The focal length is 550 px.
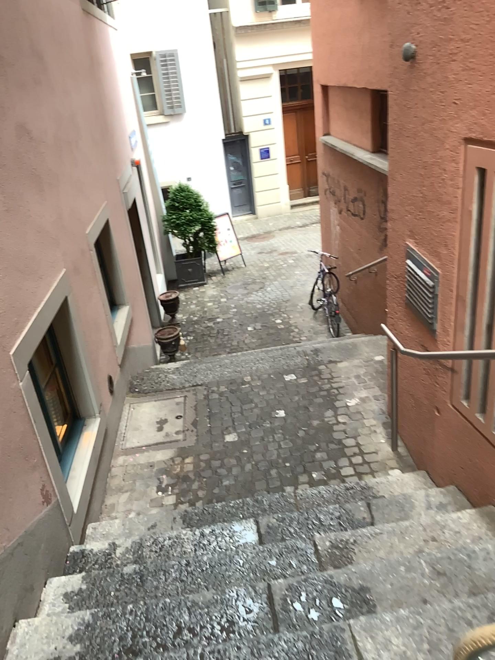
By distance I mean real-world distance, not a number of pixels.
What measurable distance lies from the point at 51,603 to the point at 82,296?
7.28 ft

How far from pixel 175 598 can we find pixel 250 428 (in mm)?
2112

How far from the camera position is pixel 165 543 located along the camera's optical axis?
9.06 feet

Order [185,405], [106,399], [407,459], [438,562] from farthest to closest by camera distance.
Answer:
[185,405] → [106,399] → [407,459] → [438,562]

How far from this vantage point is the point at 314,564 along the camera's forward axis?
7.58ft

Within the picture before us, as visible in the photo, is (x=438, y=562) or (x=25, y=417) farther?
(x=25, y=417)

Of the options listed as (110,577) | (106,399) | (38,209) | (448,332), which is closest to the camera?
(110,577)

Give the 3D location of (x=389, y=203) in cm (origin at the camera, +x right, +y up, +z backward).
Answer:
(89, 74, -343)

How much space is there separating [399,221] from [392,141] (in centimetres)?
48

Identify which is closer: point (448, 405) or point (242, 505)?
point (448, 405)

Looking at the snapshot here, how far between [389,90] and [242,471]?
2565mm

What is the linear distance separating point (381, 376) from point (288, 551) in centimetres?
242

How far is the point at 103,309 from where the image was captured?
4.68 metres

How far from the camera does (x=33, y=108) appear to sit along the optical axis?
3412 mm

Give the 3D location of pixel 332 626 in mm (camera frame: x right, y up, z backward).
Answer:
(291, -1026, -1863)

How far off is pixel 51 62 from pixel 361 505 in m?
3.73

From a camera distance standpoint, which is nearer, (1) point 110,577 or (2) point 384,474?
(1) point 110,577

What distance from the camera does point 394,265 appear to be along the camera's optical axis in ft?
10.9

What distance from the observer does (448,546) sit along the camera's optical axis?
7.62 feet

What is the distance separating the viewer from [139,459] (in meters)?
4.02

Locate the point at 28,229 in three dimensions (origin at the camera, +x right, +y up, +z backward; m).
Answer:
(-1.18, 0.51, -2.99)

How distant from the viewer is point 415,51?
8.82 feet

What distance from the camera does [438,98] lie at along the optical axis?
8.19 feet
